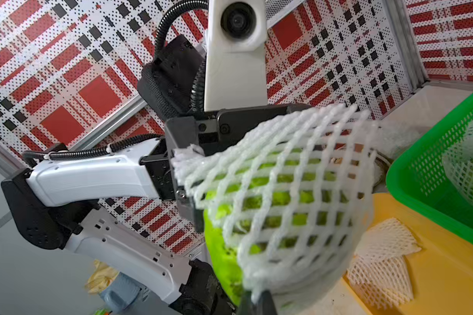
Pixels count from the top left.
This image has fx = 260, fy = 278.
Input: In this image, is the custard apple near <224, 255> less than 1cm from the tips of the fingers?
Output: no
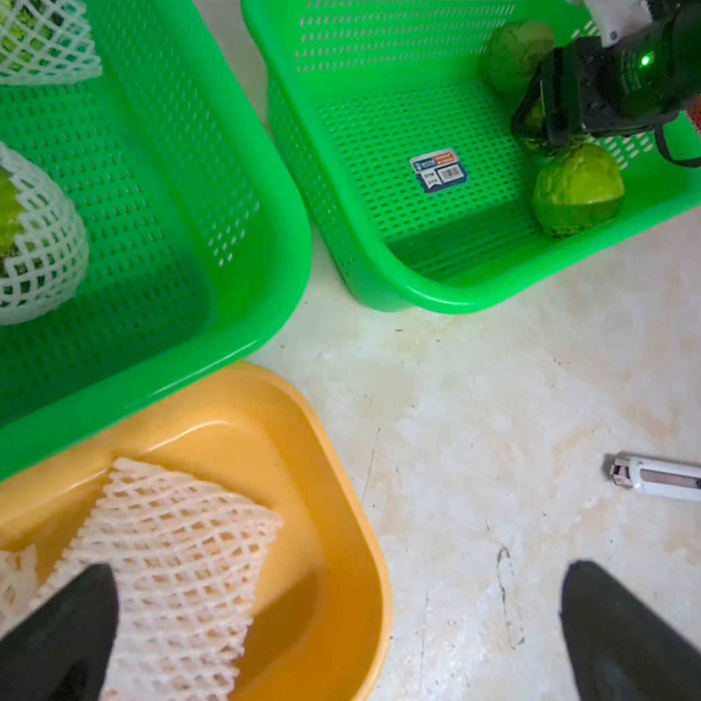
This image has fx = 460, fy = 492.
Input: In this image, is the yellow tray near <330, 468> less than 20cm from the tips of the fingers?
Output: yes
